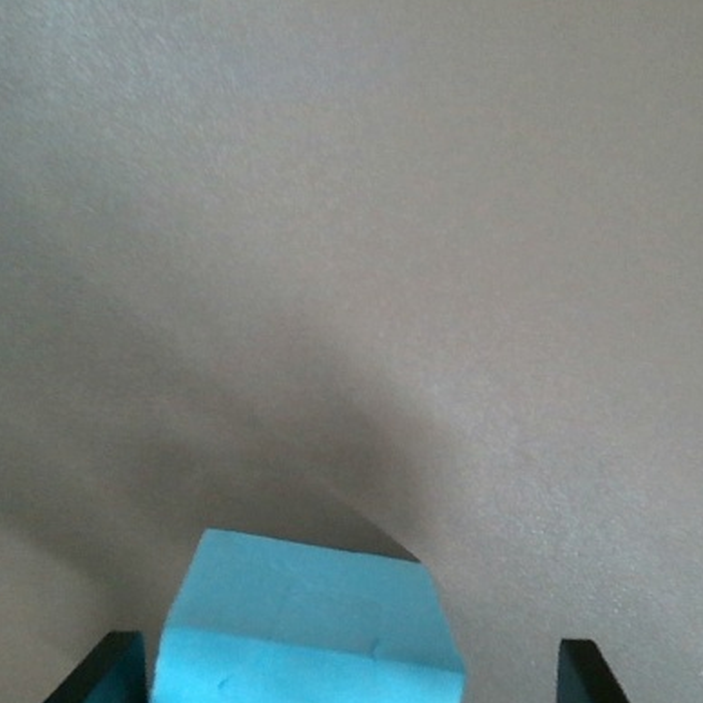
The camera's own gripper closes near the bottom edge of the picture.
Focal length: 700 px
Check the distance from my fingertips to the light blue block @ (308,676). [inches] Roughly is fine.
1 in.
